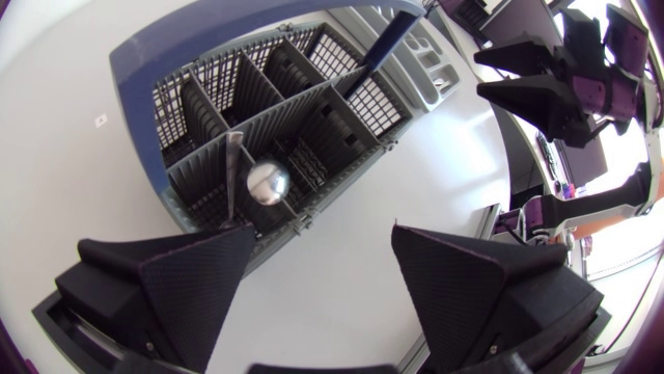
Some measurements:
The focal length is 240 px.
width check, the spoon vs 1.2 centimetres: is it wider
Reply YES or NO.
YES
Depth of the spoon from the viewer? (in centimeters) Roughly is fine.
~14 centimetres
